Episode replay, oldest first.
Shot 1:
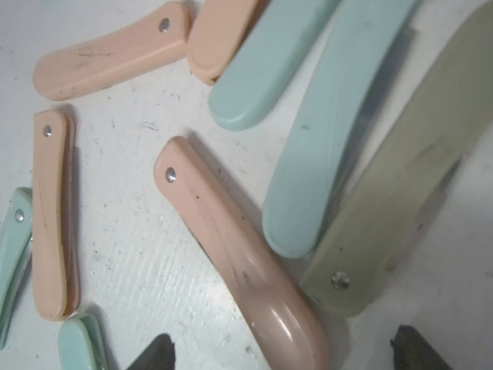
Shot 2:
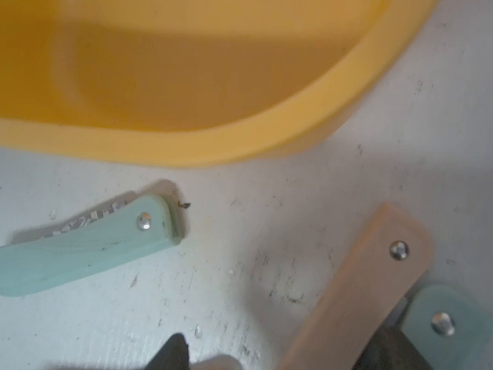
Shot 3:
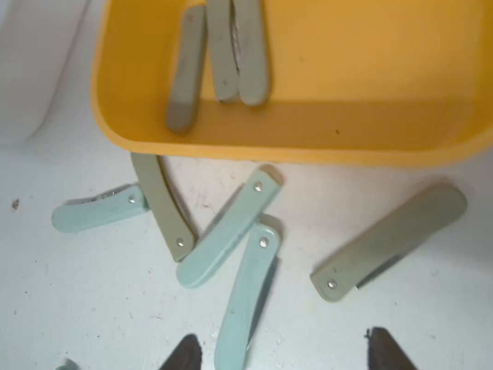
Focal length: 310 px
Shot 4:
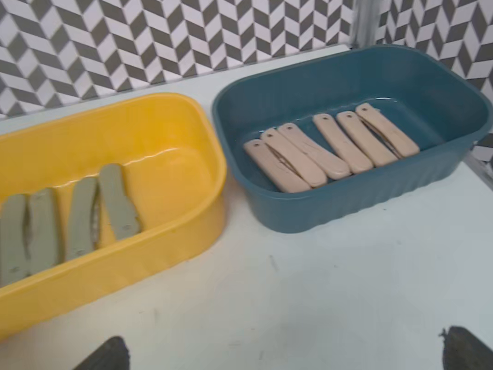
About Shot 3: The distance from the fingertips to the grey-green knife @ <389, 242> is 11.7 cm.
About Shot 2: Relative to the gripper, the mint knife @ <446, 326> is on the right.
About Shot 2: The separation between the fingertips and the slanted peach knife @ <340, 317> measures 2.5 cm.
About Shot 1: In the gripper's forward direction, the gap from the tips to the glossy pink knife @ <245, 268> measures 1.9 cm.
